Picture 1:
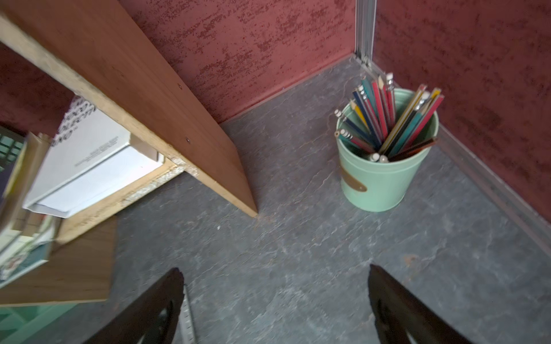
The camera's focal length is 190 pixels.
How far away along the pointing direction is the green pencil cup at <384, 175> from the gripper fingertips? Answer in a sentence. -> Along the tool axis, the green pencil cup at <384, 175> sits beyond the tool tip by 13.2 cm.
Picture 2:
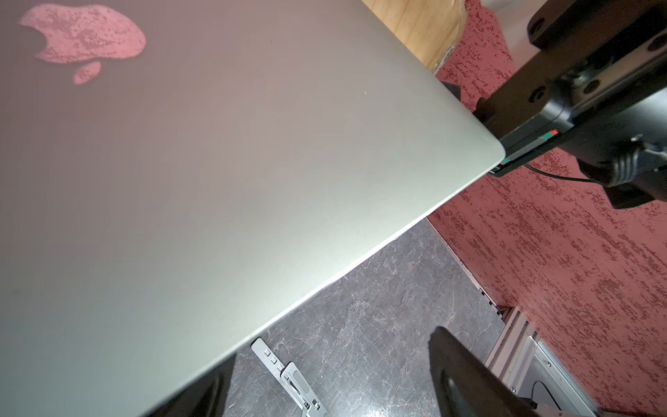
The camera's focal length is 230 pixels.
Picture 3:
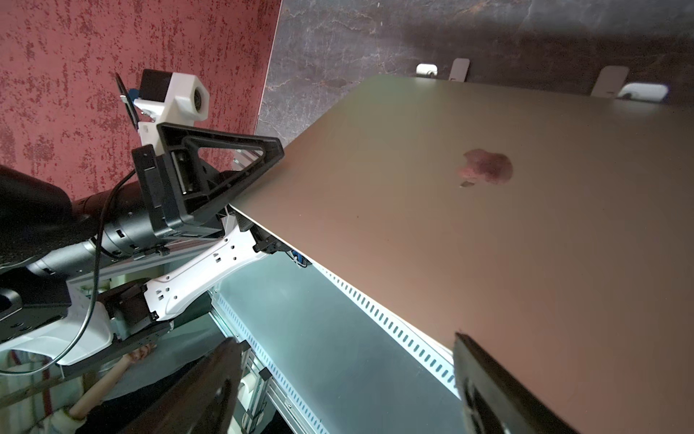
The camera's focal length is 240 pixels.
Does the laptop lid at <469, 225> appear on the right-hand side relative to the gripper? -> Yes.
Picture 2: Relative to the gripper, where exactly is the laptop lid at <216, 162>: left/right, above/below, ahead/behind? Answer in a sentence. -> My fingers reach the laptop lid at <216, 162> once I move 4.3 cm to the left, 6.2 cm up and 2.3 cm forward.
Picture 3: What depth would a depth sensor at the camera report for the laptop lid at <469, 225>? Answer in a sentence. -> The camera is separated from the laptop lid at <469, 225> by 13.5 cm.
